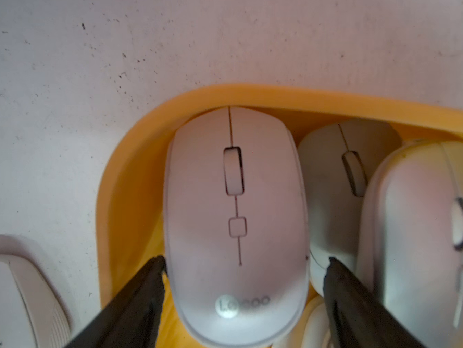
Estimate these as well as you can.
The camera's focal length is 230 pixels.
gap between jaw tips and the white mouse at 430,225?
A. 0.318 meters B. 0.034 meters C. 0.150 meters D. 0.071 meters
D. 0.071 meters
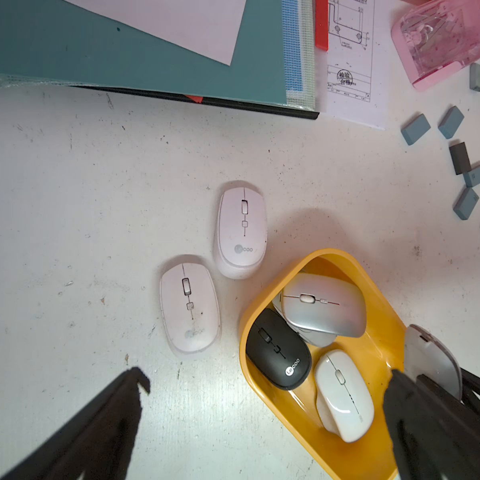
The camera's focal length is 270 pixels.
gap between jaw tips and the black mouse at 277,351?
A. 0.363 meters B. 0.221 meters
B. 0.221 meters
